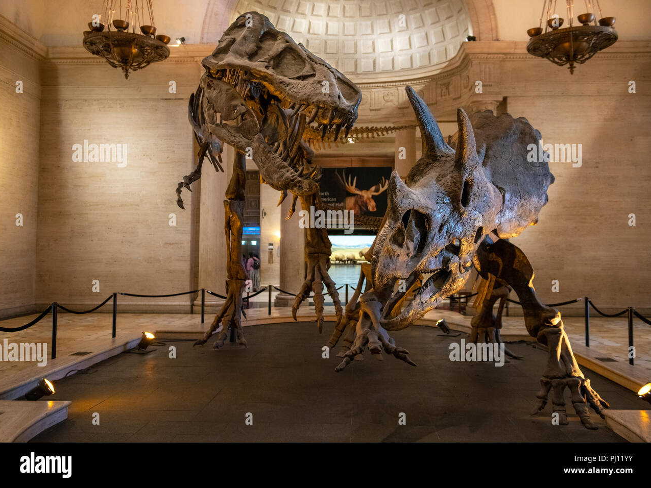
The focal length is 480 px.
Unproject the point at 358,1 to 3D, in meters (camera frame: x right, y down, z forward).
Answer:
(0.93, -6.90, 13.78)

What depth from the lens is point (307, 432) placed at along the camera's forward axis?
3.43 m

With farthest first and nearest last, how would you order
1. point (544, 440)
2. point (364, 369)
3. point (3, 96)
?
1. point (3, 96)
2. point (364, 369)
3. point (544, 440)

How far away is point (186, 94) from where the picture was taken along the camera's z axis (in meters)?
11.6

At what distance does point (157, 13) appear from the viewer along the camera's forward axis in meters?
11.7

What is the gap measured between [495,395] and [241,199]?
12.6 feet

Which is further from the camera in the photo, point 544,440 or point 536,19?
point 536,19

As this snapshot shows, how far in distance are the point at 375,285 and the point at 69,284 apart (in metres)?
11.1

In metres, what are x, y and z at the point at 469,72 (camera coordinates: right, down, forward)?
(3.31, -3.94, 11.10)

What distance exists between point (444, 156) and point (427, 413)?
2023 mm

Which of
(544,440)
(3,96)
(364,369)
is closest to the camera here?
(544,440)

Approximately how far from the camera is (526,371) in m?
5.34

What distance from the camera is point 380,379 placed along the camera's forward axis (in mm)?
4886

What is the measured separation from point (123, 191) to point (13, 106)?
114 inches

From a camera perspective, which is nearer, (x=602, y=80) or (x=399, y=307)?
(x=399, y=307)

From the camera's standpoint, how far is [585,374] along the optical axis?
5394 millimetres

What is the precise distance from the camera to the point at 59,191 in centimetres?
1166

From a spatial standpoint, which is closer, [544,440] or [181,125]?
[544,440]

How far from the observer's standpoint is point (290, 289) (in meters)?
13.3

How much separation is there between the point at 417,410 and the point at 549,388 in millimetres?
1036

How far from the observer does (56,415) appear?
3.65m

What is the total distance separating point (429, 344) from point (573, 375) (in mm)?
3341
